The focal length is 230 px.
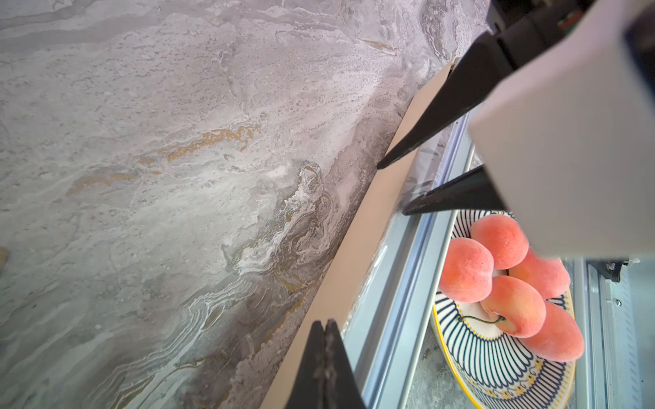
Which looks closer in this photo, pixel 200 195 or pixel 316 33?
pixel 200 195

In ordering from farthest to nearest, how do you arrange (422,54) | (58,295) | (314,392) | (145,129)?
(422,54)
(145,129)
(58,295)
(314,392)

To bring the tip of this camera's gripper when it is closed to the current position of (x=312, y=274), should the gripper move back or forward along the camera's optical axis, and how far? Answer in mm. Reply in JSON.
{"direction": "forward", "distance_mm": 85}

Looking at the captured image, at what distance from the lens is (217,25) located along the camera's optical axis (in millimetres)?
200

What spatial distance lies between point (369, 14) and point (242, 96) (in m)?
0.21

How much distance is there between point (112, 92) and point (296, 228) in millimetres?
154

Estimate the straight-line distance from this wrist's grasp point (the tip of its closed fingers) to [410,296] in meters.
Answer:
0.07

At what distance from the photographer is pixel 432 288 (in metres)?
0.15

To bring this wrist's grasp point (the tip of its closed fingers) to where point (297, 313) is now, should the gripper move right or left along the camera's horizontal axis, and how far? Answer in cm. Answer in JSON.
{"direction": "left", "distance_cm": 2.0}

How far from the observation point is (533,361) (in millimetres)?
233

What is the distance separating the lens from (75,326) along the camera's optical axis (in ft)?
0.40

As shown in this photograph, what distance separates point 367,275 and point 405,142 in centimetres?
7.5

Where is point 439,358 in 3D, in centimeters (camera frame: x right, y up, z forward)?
(10.4, -13.4, 20.7)

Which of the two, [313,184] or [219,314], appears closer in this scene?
[219,314]

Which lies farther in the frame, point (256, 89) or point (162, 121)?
point (256, 89)

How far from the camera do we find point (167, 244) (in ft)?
0.48

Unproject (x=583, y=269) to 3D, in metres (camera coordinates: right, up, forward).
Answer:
(0.400, -0.099, 0.354)

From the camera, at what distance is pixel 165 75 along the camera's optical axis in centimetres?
17.2

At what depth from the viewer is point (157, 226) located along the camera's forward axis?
0.483 feet

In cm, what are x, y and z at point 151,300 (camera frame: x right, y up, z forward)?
(-10.4, -5.6, 13.7)

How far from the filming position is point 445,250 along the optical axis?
0.527 feet

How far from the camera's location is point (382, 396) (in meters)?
0.12

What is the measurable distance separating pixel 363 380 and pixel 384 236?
0.235 ft

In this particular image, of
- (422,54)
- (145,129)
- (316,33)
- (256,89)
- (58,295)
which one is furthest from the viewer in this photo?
(422,54)

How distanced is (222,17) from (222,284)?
212mm

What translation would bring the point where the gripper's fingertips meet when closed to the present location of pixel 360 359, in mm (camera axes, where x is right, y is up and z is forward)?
(18, -25, 22)

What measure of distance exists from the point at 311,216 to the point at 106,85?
165 millimetres
